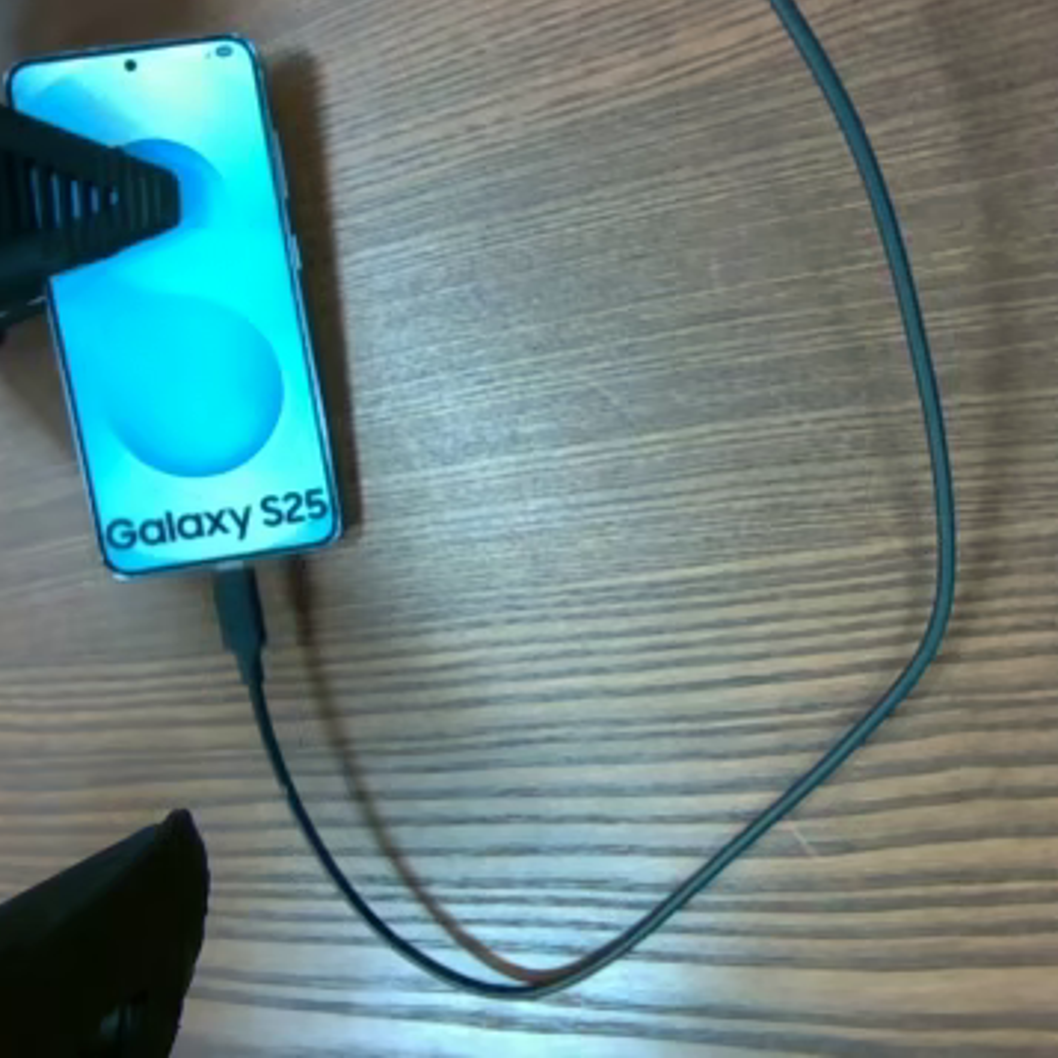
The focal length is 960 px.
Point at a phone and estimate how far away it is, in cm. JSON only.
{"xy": [179, 318], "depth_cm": 27.3}
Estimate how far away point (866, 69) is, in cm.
22.1
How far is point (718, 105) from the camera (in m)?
0.23
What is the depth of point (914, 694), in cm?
22.8
